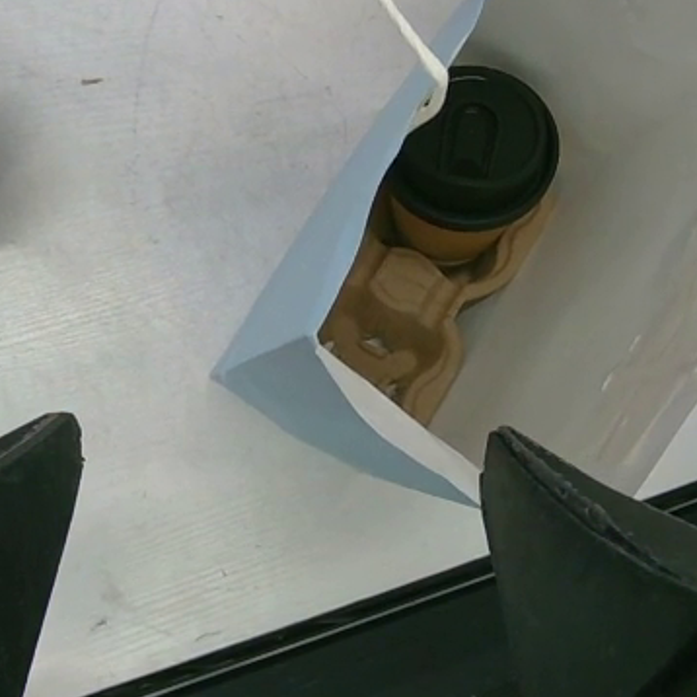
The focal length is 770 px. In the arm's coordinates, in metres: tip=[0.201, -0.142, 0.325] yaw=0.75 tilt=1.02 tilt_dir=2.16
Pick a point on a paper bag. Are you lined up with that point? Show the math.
Paper bag: at (690, 20)
Where the gripper would land if it went straight down: (168, 434)
Offset right in the image ≈ 0.182 m
Offset up in the image ≈ 0.165 m
Image right, in the arm's axes = (cos(yaw), sin(yaw)) = (cos(0.75), sin(0.75)) = (0.732, 0.682)
Image up, in the arm's axes = (-sin(yaw), cos(yaw)) = (-0.682, 0.732)
Move = offset right * image right + offset up * image up = 0.182 * (0.732, 0.682) + 0.165 * (-0.682, 0.732) = (0.021, 0.245) m
Goal = tip + move = (0.201, -0.142) + (0.021, 0.245) = (0.222, 0.103) m
Distance to move = sqrt(0.021^2 + 0.245^2) = 0.246 m
Lined up (within 0.02 m)? 0.246 >= 0.02, so no
